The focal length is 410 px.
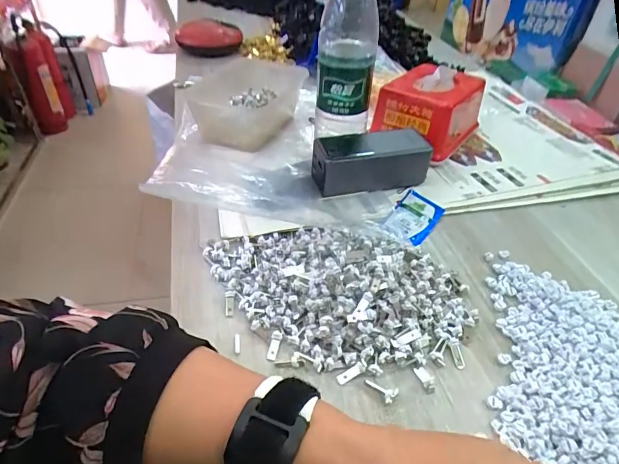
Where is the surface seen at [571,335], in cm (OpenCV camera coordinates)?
(20.5, 8.1, 32.0)

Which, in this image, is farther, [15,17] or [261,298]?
[15,17]

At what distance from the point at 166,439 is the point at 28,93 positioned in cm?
237.7

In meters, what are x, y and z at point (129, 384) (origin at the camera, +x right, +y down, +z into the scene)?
(-0.105, 0.089, 0.239)

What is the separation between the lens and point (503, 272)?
384 mm

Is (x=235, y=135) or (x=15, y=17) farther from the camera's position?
(x=15, y=17)

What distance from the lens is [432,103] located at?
476mm

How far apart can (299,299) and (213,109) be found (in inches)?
10.44

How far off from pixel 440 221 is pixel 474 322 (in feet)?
0.428

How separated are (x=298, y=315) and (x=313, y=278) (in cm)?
3.5

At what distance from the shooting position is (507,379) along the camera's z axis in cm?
31.0

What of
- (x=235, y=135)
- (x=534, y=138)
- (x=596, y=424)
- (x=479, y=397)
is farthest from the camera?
(x=534, y=138)

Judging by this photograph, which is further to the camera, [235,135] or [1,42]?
[1,42]

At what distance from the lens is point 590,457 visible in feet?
0.840

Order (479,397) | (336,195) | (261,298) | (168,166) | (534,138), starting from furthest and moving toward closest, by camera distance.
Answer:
(534,138), (336,195), (168,166), (261,298), (479,397)

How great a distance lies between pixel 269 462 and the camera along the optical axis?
0.666 feet

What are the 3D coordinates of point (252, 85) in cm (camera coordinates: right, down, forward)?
(-8.5, -21.8, 61.0)

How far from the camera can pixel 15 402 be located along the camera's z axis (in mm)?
208

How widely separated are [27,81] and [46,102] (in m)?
0.118

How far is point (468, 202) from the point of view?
461 mm

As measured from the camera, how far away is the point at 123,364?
0.232 meters

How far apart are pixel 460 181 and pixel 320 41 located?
0.739ft

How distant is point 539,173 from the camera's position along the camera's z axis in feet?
1.645
